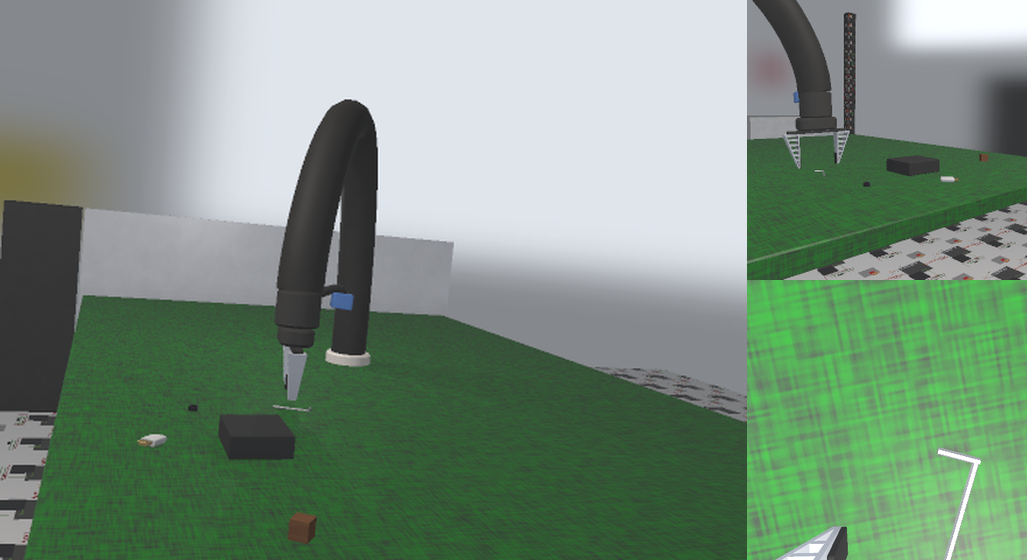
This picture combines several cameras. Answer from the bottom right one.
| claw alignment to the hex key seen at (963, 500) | 1.2 centimetres right, 0.9 centimetres up |
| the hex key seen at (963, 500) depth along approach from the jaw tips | 1.7 centimetres |
